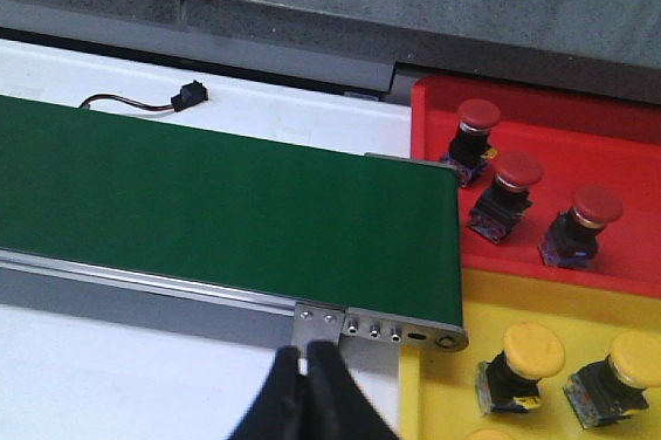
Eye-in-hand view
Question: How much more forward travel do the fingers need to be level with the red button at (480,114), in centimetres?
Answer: 41.2 centimetres

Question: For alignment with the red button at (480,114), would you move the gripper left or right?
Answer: right

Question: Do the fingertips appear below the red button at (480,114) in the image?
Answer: yes

